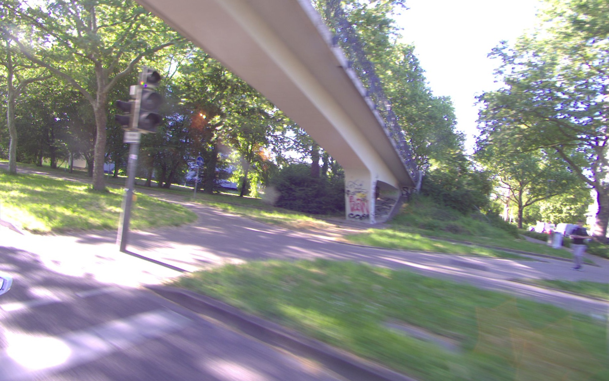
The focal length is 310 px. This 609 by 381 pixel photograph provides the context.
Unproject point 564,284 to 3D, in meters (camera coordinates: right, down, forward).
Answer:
(6.33, 2.01, 7.65)

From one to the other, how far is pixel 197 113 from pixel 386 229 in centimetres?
1821

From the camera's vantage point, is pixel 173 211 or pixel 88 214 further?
pixel 173 211

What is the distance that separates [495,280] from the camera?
25.7ft

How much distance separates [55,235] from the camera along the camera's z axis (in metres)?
6.92

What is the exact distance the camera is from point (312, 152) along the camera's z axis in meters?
22.9

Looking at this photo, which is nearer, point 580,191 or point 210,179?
point 210,179

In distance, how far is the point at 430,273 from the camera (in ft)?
25.5

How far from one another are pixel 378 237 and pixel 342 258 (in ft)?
13.8

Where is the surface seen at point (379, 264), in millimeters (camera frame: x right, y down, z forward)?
(1641, 1393, 6957)

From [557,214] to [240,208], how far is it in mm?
85730

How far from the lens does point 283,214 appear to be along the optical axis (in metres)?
17.3

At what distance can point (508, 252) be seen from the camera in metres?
14.8

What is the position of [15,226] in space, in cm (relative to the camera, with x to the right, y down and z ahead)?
(-638, 59, 688)

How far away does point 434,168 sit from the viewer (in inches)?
1083

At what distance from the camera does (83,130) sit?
33.9 meters

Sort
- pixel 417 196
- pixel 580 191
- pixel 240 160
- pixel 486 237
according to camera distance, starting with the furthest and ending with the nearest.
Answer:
pixel 580 191
pixel 240 160
pixel 417 196
pixel 486 237

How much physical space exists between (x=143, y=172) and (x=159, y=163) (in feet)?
5.03

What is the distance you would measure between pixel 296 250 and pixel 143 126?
4.59m

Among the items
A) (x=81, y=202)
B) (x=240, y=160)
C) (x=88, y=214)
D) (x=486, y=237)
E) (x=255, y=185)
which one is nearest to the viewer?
(x=88, y=214)

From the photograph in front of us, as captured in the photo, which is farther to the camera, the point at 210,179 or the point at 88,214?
the point at 210,179

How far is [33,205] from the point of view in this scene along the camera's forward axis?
9237mm

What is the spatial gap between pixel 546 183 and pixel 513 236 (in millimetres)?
28687
